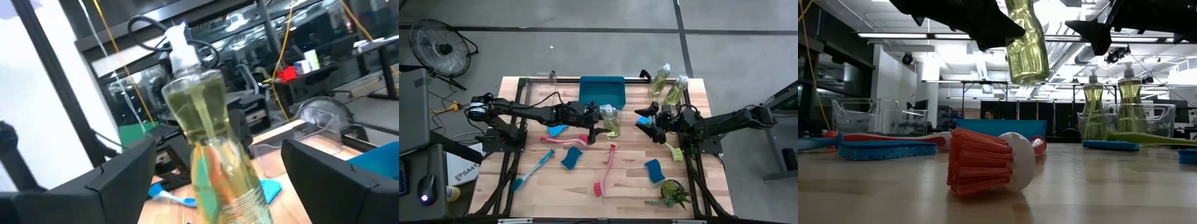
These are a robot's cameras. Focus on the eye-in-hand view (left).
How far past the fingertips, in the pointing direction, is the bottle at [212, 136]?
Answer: Only counting the approach direction, the bottle at [212, 136] is forward of the fingertip plane by 77 mm.
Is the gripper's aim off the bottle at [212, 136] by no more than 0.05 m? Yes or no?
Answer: Yes
